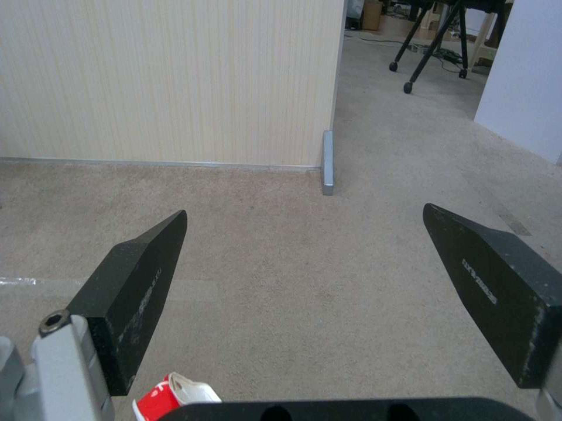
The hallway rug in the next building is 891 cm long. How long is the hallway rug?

The hallway rug is 891 cm long.

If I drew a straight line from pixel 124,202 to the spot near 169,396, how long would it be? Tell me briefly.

About 52 centimetres, straight-line.

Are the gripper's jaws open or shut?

The gripper's jaws are open.

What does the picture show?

A gripper with two dark jaws is held over a beige carpeted floor, with a red-and-white item at the bottom edge, a pale partition ahead and dark legs on casters in the background.

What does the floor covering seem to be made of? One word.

Carpet

